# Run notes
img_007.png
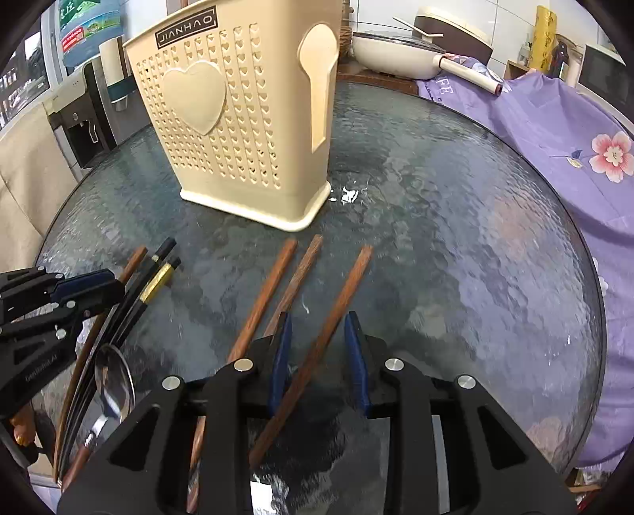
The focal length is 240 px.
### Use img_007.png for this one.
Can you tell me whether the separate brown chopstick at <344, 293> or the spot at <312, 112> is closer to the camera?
the spot at <312, 112>

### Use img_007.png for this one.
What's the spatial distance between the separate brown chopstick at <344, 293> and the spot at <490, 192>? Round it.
around 21 cm

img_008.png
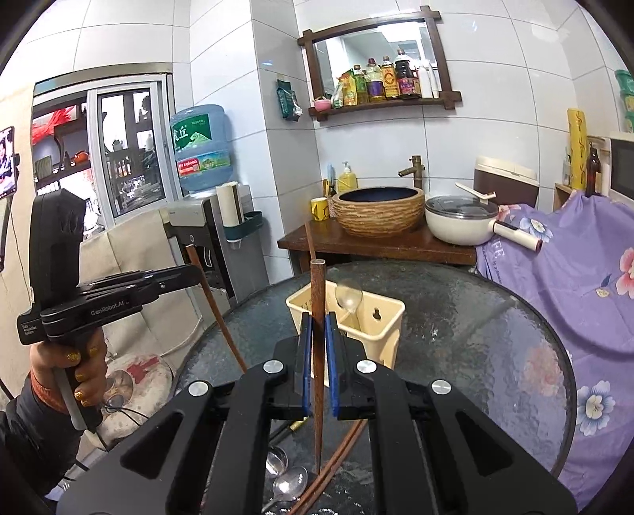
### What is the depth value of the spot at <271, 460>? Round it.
around 22 cm

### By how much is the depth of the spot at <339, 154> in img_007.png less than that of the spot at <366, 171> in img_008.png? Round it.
96 cm

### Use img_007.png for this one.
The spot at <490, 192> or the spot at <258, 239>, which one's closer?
the spot at <258, 239>

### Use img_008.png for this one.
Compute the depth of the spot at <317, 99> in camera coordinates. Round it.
around 107 cm

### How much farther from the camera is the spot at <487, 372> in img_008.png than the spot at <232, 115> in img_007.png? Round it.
18 cm

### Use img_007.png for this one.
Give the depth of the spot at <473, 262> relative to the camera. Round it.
around 16 cm

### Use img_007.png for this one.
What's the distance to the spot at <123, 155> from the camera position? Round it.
around 29 cm

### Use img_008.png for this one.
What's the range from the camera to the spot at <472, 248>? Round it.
around 71 cm

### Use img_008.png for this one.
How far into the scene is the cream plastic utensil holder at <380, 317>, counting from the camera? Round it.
around 31 cm

